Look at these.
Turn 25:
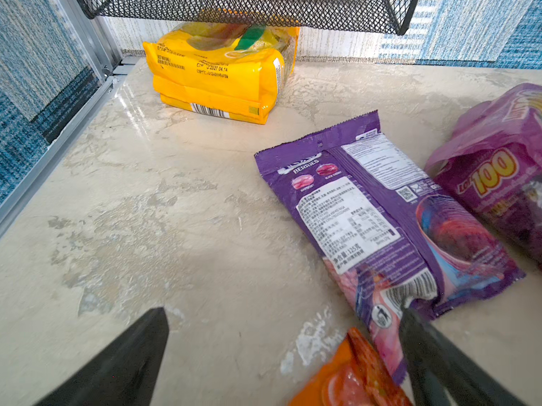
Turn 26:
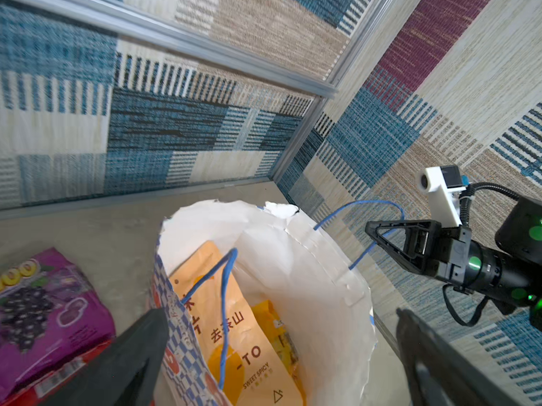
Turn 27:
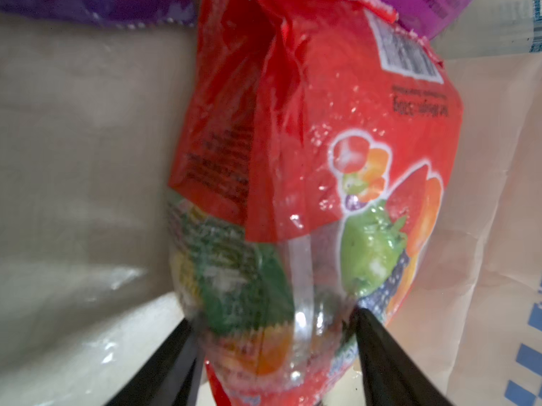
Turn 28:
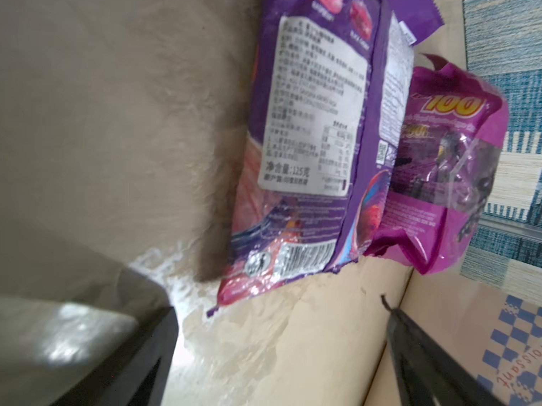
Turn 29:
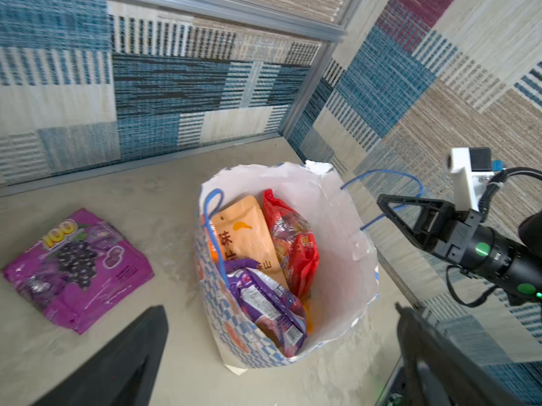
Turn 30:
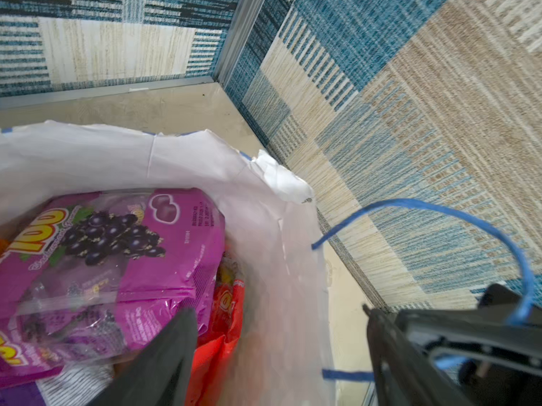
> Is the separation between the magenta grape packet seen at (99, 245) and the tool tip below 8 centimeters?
no
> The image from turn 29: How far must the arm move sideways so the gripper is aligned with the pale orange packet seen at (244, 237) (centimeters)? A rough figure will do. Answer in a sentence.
Laterally, the pale orange packet seen at (244, 237) lies away from the gripper tips by 6 centimeters to the left.
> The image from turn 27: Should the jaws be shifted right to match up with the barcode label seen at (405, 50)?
yes
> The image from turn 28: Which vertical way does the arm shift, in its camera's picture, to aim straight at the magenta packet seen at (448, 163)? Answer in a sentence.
To be aimed dead at the magenta packet seen at (448, 163), I should move in my camera view up.
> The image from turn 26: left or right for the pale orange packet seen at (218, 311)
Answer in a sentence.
Relative to the end effector, the pale orange packet seen at (218, 311) falls on the left.
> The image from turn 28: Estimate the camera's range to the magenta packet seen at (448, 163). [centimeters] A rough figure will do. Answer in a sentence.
Relative to the camera, the magenta packet seen at (448, 163) sits at a depth of 17 centimeters.
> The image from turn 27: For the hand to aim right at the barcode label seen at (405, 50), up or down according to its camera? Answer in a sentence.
In the wrist camera image, pointing straight at the barcode label seen at (405, 50) requires the gripper to move up.
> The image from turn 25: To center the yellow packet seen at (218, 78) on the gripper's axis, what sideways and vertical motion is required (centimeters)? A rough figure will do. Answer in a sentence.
Aiming the tool tip at the yellow packet seen at (218, 78) without moving forward requires 6 centimeters to the left and 7 centimeters up.
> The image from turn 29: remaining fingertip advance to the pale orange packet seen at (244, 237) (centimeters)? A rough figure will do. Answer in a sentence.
Only counting the approach direction, the pale orange packet seen at (244, 237) is forward of the fingertip plane by 30 centimeters.
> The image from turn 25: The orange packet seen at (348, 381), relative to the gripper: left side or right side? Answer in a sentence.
The side of the gripper that the orange packet seen at (348, 381) is on is the right.
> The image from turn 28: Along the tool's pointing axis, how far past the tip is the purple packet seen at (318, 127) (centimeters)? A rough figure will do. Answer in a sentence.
Counting only the direction the gripper points, the purple packet seen at (318, 127) is ahead of the jaw tips by 3 centimeters.
